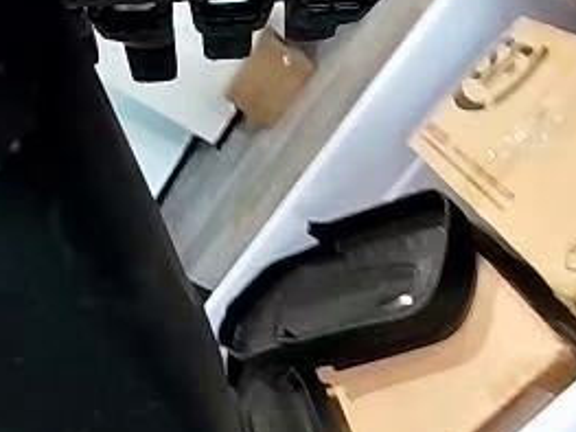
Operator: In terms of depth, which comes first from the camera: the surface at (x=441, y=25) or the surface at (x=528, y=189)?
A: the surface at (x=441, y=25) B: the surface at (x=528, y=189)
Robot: B: the surface at (x=528, y=189)
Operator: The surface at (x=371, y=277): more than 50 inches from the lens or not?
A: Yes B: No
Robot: B: No
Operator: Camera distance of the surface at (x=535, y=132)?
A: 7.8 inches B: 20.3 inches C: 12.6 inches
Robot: B: 20.3 inches
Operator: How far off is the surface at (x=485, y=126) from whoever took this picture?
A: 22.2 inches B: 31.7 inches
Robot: A: 22.2 inches
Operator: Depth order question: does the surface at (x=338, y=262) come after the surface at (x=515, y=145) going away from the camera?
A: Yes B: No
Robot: A: Yes
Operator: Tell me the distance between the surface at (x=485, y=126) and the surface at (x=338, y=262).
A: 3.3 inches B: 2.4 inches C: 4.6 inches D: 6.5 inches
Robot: D: 6.5 inches
